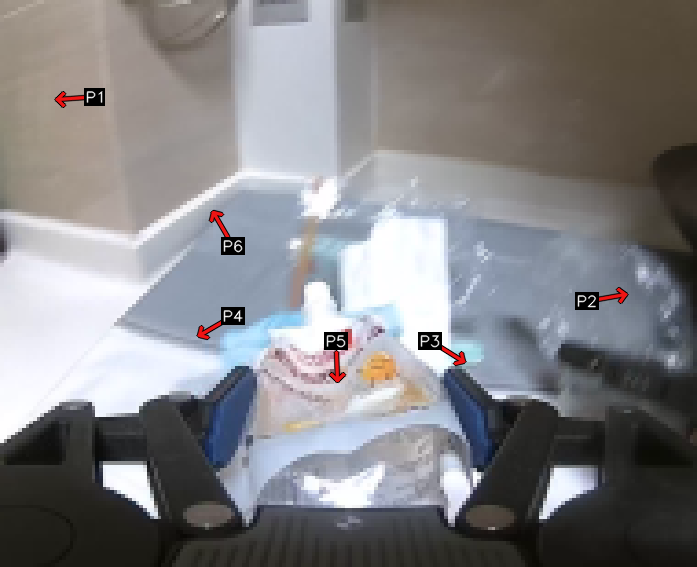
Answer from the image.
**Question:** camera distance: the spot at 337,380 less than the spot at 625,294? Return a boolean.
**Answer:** True

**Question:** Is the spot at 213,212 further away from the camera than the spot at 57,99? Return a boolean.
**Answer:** True

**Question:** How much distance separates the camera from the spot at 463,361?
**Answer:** About 375 mm.

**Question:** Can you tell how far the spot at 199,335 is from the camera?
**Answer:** About 397 mm.

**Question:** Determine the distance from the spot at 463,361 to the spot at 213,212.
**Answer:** About 360 mm.

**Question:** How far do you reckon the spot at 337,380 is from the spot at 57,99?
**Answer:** About 457 mm.

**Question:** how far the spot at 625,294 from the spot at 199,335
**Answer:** About 407 mm.

